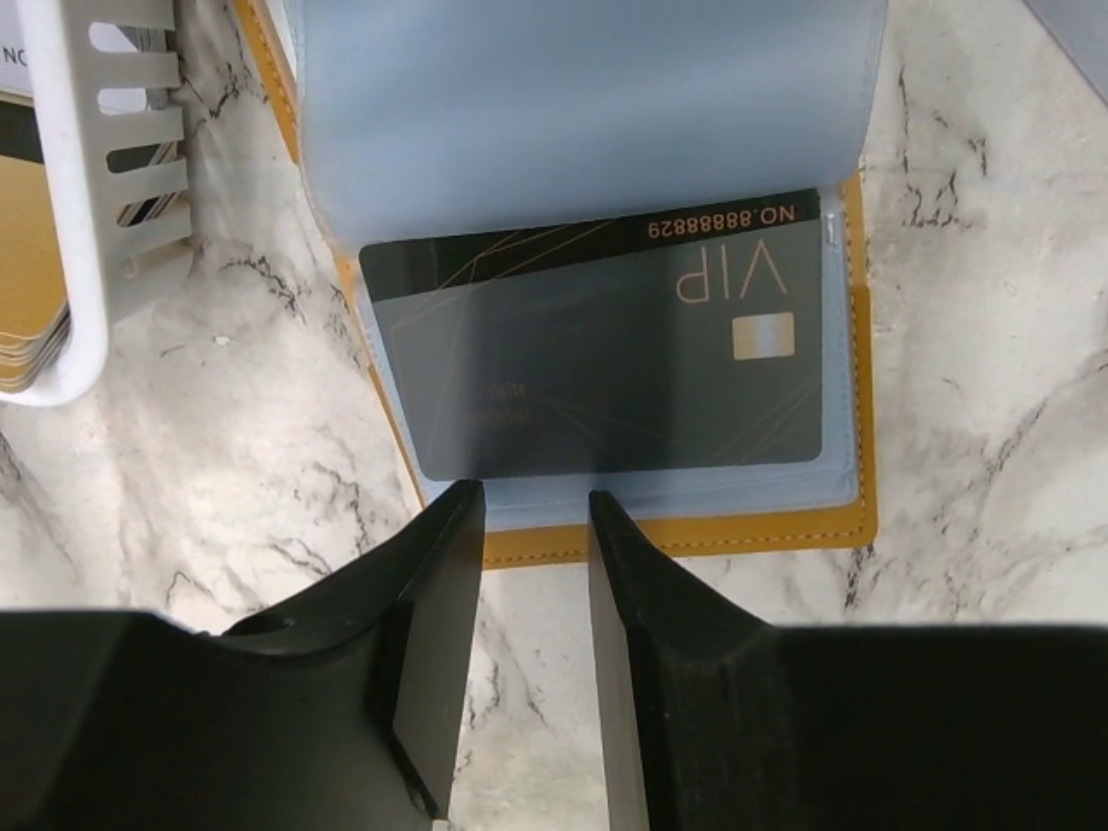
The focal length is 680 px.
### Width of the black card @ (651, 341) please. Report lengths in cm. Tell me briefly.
The estimated width of the black card @ (651, 341) is 5.1 centimetres.

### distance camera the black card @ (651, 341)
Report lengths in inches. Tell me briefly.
Seen from the camera, the black card @ (651, 341) lies at a depth of 5.1 inches.

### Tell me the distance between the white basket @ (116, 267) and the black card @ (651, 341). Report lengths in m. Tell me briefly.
Measured in 3D, the distance from the white basket @ (116, 267) to the black card @ (651, 341) is 0.099 metres.

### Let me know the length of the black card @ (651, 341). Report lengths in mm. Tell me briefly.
The real-world length of the black card @ (651, 341) comes to approximately 85 millimetres.

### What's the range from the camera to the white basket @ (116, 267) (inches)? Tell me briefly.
The camera sees the white basket @ (116, 267) at a depth of 4.8 inches.

